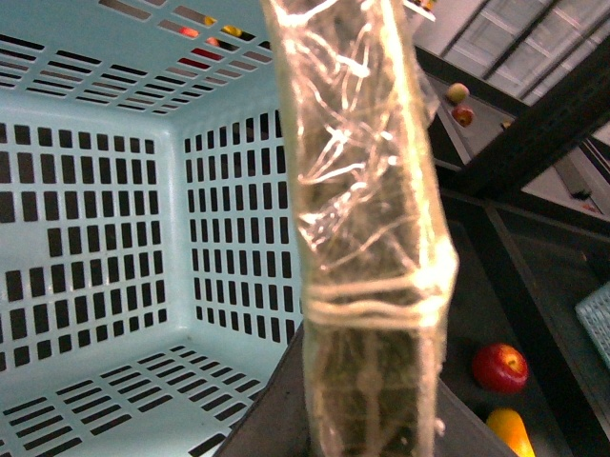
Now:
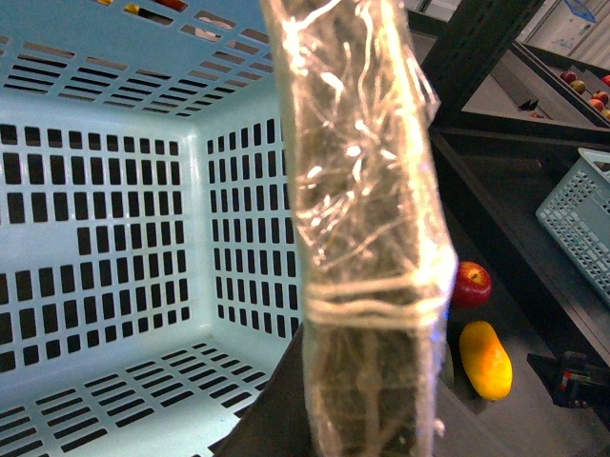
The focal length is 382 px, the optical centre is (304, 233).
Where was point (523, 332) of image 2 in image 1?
[550, 431]
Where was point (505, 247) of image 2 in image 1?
[544, 337]
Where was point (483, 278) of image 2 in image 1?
[521, 367]
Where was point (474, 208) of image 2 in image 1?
[517, 290]
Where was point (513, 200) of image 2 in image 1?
[554, 289]
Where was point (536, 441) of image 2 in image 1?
out of view
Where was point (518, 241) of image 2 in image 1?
[559, 335]
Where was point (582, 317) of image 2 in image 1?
out of view
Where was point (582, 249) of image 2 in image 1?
out of view
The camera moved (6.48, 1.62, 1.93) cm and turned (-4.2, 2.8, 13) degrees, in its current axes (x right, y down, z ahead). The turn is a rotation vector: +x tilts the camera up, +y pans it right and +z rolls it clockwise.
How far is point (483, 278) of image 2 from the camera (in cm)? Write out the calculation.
Same point in image 1: (521, 367)
Lens distortion: small
Corrected for the turn = (521, 367) rotated by (4.2, -2.8, -13) degrees = (514, 286)
Parallax in x = 514 - 483 = 31 px
Pixels from centre = 514 - 304 = 210 px
Depth = (focal length · move right - pixels from centre · move ahead) / parallax = (382 · 6.48 - 210 · 1.93) / 31 = (2475.36 - 405.3) / 31 = 2070.06 / 31 = 66.8 cm
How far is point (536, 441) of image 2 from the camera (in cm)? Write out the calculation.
Same point in image 1: out of view, so can't triangulate
Estimated depth ≈ 56.5 cm
